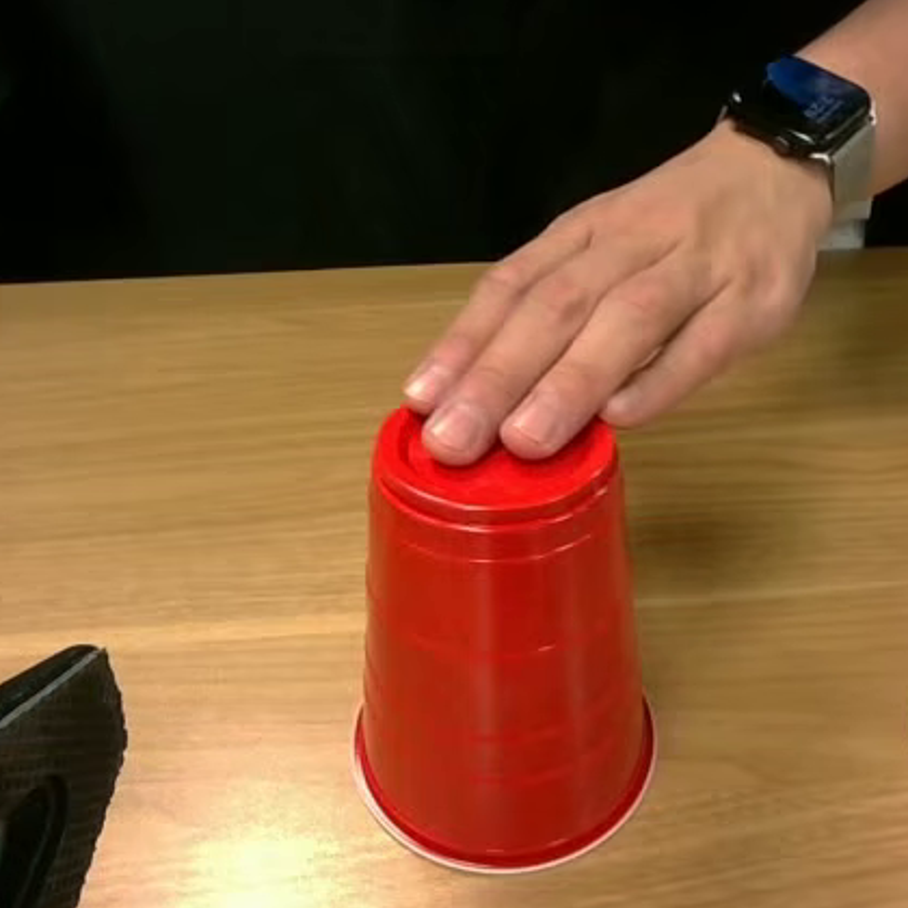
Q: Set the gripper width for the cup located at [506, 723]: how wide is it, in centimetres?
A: about 7.4 centimeters
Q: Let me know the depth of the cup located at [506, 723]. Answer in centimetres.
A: about 21.1 centimeters
